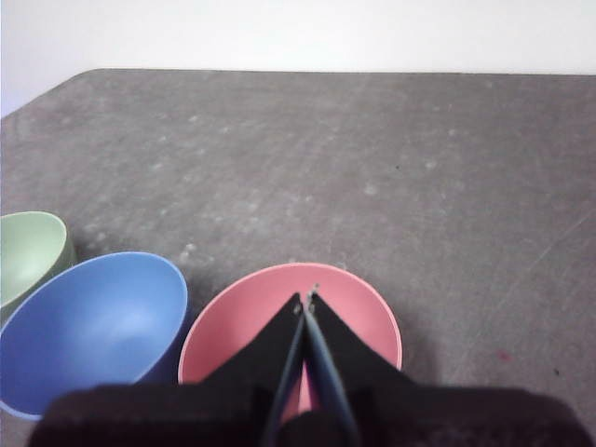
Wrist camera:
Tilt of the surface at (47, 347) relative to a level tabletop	65°
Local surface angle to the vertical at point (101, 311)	32°
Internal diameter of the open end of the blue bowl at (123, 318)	14 centimeters
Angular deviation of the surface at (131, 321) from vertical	61°
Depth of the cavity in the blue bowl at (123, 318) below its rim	7 centimeters
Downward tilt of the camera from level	41°
